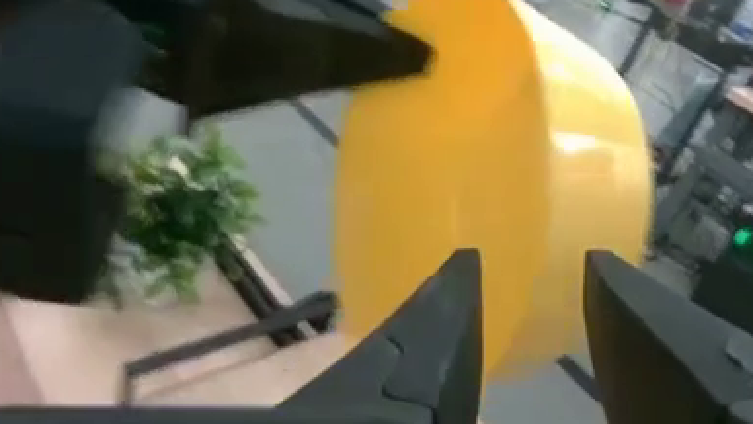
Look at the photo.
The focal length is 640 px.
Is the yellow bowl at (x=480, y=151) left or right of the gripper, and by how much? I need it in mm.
left 8 millimeters
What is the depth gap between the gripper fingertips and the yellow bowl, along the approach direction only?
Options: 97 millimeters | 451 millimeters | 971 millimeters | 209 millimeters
97 millimeters
